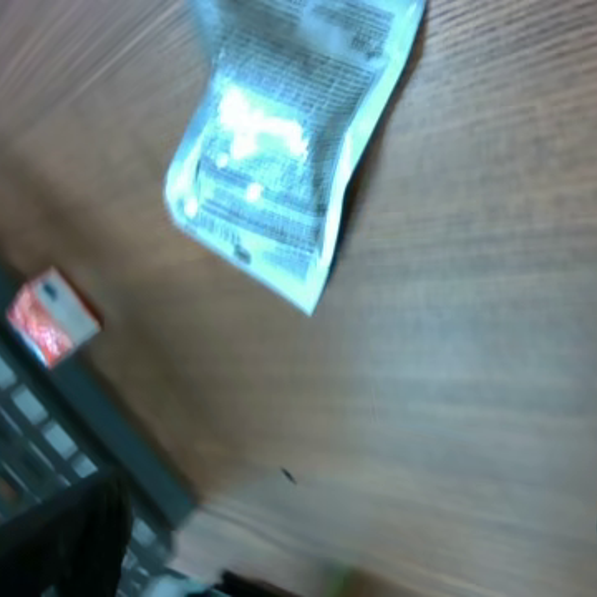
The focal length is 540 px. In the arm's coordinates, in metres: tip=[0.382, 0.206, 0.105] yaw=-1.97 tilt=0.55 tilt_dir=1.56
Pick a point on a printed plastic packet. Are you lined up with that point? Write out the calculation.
Printed plastic packet: pixel (309, 55)
Where the gripper would land: (539, 229)
Error right in the image ≈ -0.076 m
Error up in the image ≈ 0.047 m
Image right, in the arm's axes = (cos(yaw), sin(yaw)) = (cos(-1.97), sin(-1.97)) = (-0.389, -0.921)
Image up, in the arm's axes = (-sin(yaw), cos(yaw)) = (0.921, -0.389)
Move = error right × image right + error up × image up = -0.076 × (-0.389, -0.921) + 0.047 × (0.921, -0.389) = (0.073, 0.052) m
Goal = tip + move = (0.382, 0.206) + (0.073, 0.052) = (0.455, 0.258) m
Distance to move = √(0.073² + 0.052²) = 0.090 m
Lined up (within 0.02 m)? 0.090 ≥ 0.02, so no
